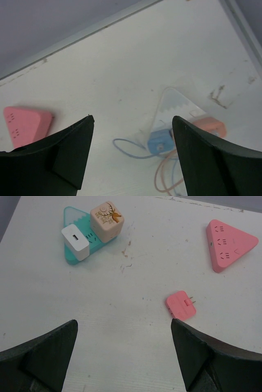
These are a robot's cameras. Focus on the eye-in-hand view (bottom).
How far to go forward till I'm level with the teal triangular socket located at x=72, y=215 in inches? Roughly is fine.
approximately 12 inches
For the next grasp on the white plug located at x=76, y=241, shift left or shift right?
left
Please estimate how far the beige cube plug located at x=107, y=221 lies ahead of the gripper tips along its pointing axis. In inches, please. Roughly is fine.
approximately 10 inches
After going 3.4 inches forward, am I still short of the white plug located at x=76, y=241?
yes
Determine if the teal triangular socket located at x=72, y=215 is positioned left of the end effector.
yes
